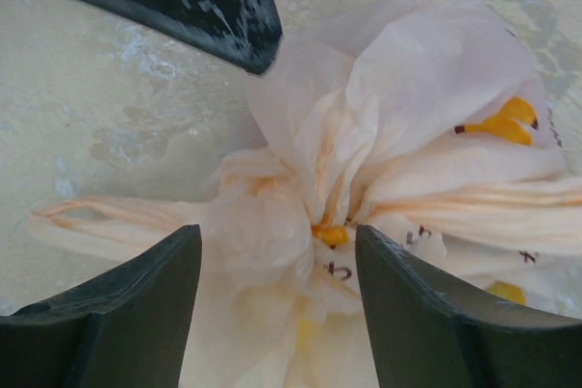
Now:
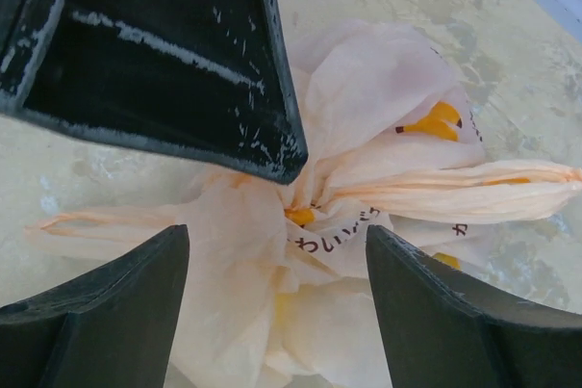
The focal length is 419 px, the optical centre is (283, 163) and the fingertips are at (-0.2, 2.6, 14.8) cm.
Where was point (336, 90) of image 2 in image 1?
[385, 80]
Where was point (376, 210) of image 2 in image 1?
[427, 230]
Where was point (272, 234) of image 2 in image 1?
[296, 255]
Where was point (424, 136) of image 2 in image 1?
[491, 139]
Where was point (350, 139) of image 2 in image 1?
[401, 141]
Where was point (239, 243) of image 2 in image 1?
[256, 262]
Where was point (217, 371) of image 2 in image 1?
out of view
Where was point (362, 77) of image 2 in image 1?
[419, 64]
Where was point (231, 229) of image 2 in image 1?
[247, 245]
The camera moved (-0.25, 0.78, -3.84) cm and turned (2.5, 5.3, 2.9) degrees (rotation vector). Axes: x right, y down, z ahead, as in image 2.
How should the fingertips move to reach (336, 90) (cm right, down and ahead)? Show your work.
In image 1: (385, 80)
Lens distortion: small
Without the rotation = (385, 80) rotated by (-2.5, -5.3, -2.9) degrees = (340, 96)
Shift in y = 96 - 90 = 6 px, too small to triangulate
Depth by eye ≈ 22.3 cm
Right of the camera = (x - centre x) · depth / focal length = (336 - 283) · 22.3 / 419 = 2.8 cm
Down from the camera = (y - centre y) · depth / focal length = (90 - 163) · 22.3 / 419 = -3.9 cm
From the fingertips = (right, down, depth) - fingertips = (2.8, -3.9, 22.3) - (-0.2, 2.6, 14.8) = (3.0, -6.5, 7.5) cm
Between the fingers? no
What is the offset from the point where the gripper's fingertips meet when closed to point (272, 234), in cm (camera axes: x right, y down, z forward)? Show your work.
In image 1: (296, 255)
Lens distortion: small
Without the rotation = (296, 255) rotated by (-2.5, -5.3, -2.9) degrees = (262, 275)
Shift in y = 275 - 234 = 41 px
Pixels from centre = 275 - 163 = 112 px
Depth = (focal length · move down - pixels from centre · move ahead) / shift = (419 · 0.78 - 112 · (-3.84)) / 41 = (326.82 - (-430.08)) / 41 = 756.9 / 41 = 18.5 cm
Right of the camera = (x - centre x) · depth / focal length = (272 - 283) · 18.5 / 419 = -0.5 cm
Down from the camera = (y - centre y) · depth / focal length = (234 - 163) · 18.5 / 419 = 3.1 cm
From the fingertips = (right, down, depth) - fingertips = (-0.5, 3.1, 18.5) - (-0.2, 2.6, 14.8) = (-0.3, 0.5, 3.7) cm
Between the fingers? no
